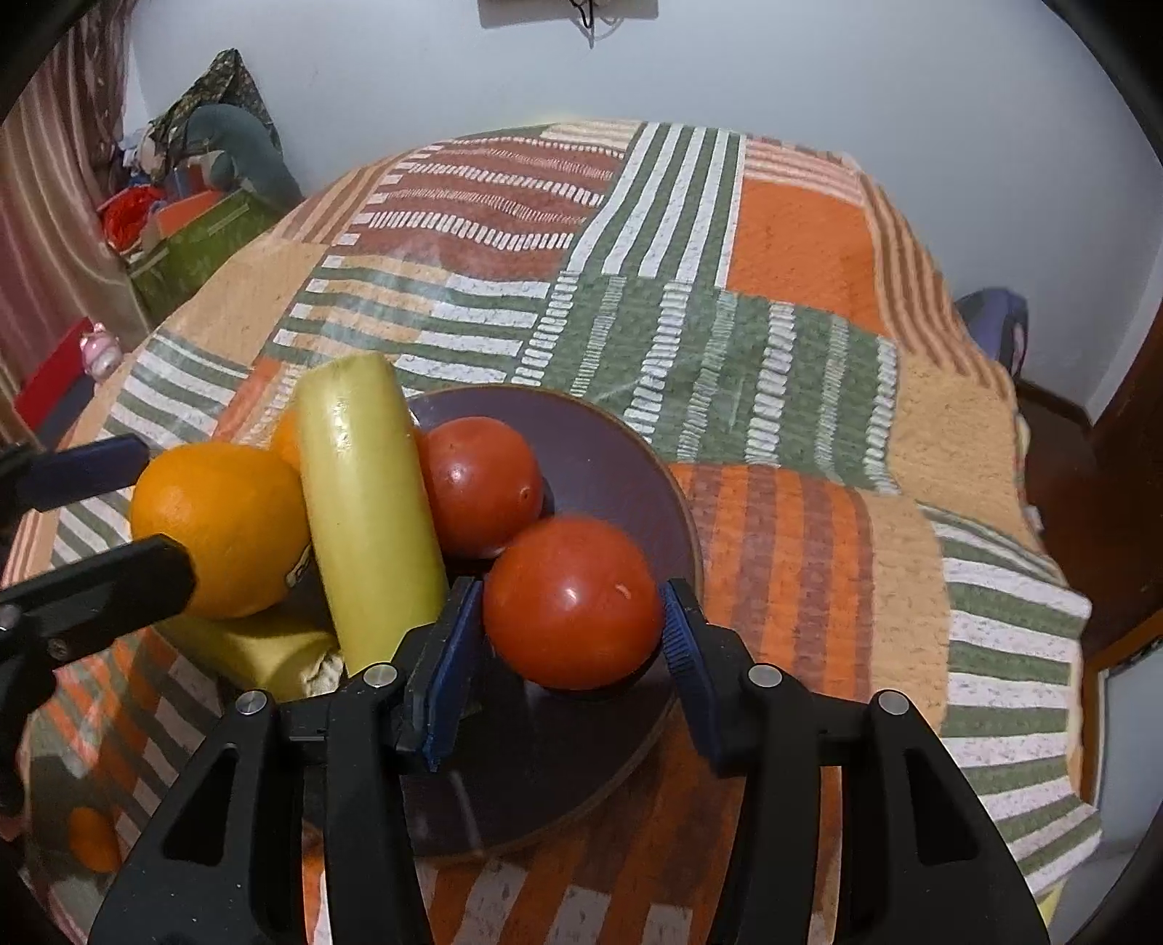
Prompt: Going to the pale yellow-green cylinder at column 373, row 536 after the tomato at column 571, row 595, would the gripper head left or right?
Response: Left.

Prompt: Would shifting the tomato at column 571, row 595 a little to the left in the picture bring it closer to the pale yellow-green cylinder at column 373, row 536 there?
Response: Yes.

